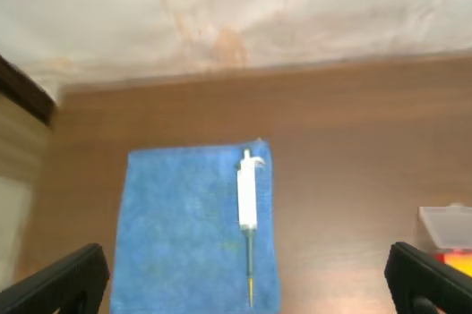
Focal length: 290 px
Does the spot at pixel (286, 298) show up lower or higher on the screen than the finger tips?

Lower.

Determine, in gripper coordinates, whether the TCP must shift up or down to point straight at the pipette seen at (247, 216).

Down.

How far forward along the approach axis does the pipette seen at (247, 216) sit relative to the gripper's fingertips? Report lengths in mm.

329 mm.

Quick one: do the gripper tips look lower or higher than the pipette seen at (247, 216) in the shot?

Lower.

